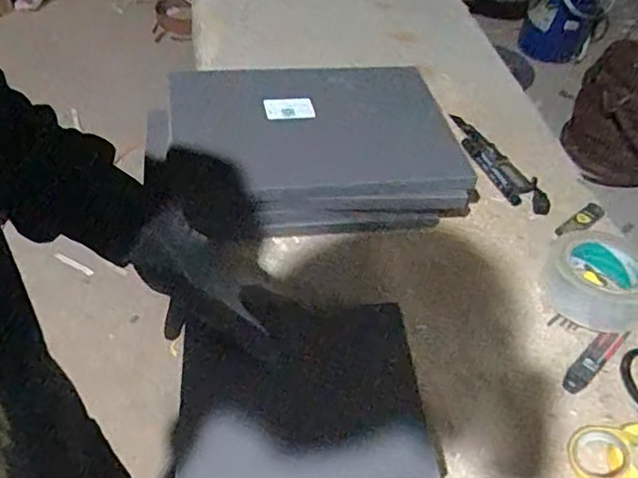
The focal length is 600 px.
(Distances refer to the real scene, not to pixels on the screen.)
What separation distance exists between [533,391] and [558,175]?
0.594 metres

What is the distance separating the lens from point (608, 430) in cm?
53.6

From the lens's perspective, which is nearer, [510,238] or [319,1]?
[510,238]

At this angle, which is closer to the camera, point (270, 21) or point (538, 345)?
point (538, 345)

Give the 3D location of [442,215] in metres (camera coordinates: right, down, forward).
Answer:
(0.147, -0.028, 0.715)

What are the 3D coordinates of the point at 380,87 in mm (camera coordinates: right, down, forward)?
(78, -192, 764)

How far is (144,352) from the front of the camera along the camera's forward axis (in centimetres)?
166.7

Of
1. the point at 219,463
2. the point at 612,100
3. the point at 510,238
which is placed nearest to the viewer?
the point at 219,463

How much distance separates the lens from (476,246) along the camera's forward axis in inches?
27.75

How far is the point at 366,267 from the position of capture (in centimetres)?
67.4

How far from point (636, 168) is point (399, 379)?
1.876 m

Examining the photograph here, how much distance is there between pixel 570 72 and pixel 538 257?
2.182m

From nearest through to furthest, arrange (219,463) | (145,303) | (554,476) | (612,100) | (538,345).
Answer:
1. (219,463)
2. (554,476)
3. (538,345)
4. (145,303)
5. (612,100)

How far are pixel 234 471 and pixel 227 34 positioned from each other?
0.843 meters

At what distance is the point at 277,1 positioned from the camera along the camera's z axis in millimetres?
1009

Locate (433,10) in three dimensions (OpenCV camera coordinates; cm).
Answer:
(20.1, -40.3, 106.4)

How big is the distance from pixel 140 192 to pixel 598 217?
563 millimetres

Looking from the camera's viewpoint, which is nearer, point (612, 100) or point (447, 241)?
point (447, 241)

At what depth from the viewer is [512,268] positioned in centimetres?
68.1

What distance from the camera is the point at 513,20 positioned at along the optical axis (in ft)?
8.497

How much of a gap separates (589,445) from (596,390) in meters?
0.067

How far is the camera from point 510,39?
107.40 inches

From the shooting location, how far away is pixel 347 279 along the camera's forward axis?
25.93 inches
